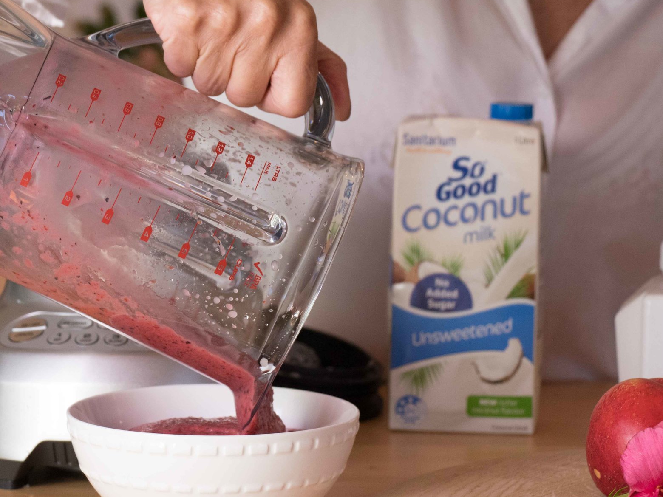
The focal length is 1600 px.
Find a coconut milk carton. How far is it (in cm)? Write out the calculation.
Location: (465, 273)
Endpoints: (459, 429), (471, 120)
Apparent span = sqrt((471 - 459)**2 + (429 - 120)**2) = 309 px
Real span ~ 20.6 cm
Distance from the camera = focal length * real span / apparent span = 1600 * 20.6 / 309 = 106.7 cm
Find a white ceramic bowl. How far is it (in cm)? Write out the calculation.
Location: (211, 465)
Endpoints: (80, 461), (343, 467)
Apparent span = sqrt((343 - 80)**2 + (467 - 461)**2) = 263 px
Real span ~ 13.5 cm
Distance from the camera = focal length * real span / apparent span = 1600 * 13.5 / 263 = 82.1 cm
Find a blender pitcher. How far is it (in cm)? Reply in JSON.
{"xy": [105, 185], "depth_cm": 81.3}
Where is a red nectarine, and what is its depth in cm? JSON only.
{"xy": [631, 421], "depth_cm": 86.8}
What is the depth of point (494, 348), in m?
1.07
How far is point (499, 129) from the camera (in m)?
1.05
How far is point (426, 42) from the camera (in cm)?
132.6
